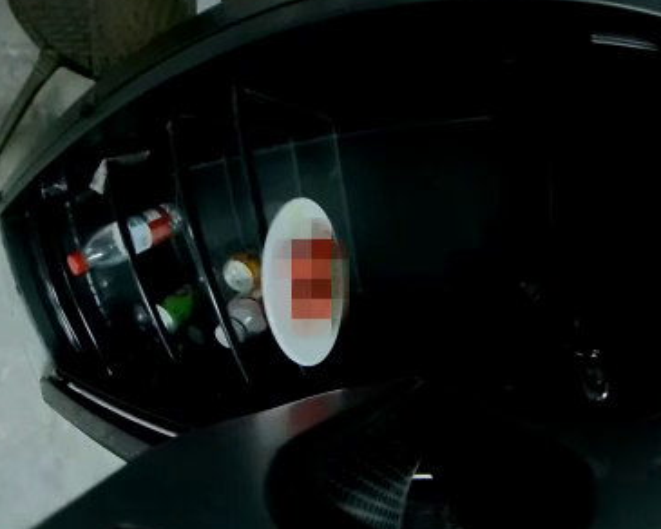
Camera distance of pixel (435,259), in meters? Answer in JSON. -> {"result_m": 0.42}
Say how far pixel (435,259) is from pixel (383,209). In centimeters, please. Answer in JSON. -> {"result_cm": 12}
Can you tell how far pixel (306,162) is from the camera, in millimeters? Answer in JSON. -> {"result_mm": 433}
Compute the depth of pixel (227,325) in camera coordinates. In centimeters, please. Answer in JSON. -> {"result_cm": 27}
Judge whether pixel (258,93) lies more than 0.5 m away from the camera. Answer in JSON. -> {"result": false}
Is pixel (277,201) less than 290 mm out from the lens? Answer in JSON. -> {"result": false}
